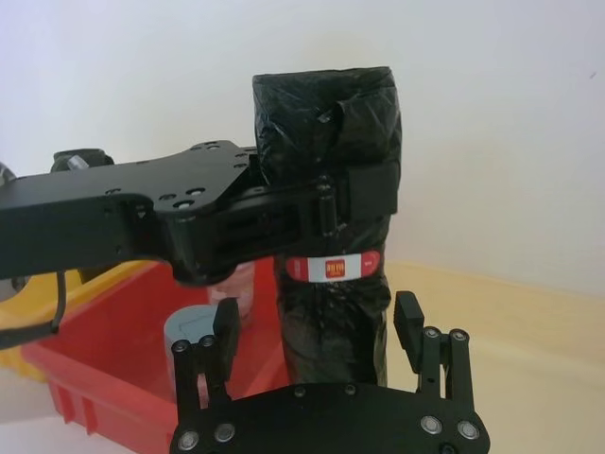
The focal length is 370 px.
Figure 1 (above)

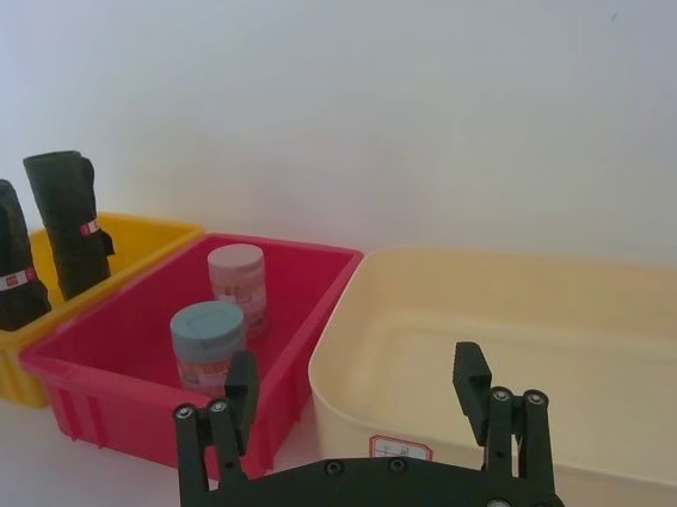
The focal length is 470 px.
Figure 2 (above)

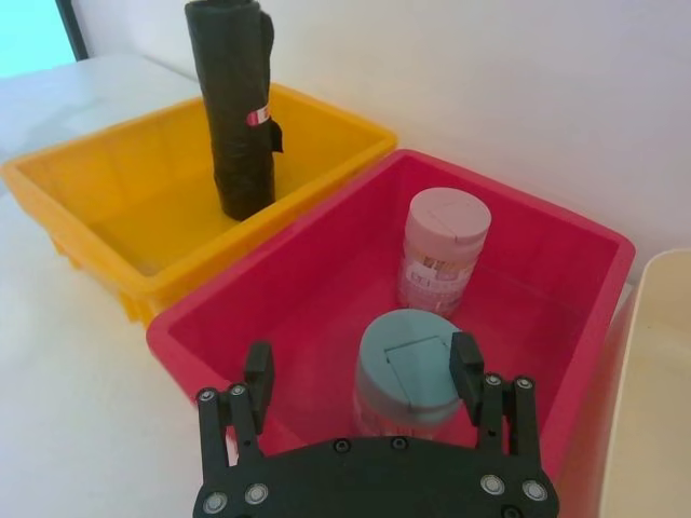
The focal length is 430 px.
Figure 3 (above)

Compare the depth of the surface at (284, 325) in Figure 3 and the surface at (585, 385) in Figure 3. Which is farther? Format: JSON {"value": "surface at (284, 325) in Figure 3"}
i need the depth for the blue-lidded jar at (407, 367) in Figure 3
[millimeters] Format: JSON {"value_mm": 175}
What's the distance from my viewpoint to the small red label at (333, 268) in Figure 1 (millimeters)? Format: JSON {"value_mm": 146}
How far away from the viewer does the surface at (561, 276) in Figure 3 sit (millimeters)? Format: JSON {"value_mm": 301}
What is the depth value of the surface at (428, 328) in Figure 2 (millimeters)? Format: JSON {"value_mm": 457}
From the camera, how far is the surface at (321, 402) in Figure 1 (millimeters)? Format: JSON {"value_mm": 96}
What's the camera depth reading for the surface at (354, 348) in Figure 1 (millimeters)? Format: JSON {"value_mm": 164}
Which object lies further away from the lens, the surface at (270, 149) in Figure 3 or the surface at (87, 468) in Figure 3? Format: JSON {"value": "surface at (270, 149) in Figure 3"}
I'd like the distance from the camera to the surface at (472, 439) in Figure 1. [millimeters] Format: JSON {"value_mm": 85}
